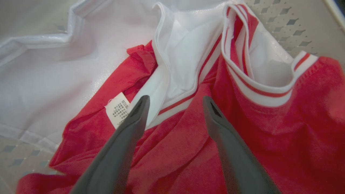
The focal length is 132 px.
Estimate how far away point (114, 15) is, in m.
0.114
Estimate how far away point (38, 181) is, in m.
0.090
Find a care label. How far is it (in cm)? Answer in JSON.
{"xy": [118, 107], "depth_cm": 13.6}
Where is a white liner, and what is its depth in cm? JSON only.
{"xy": [40, 81], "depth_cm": 10.1}
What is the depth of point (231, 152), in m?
0.064
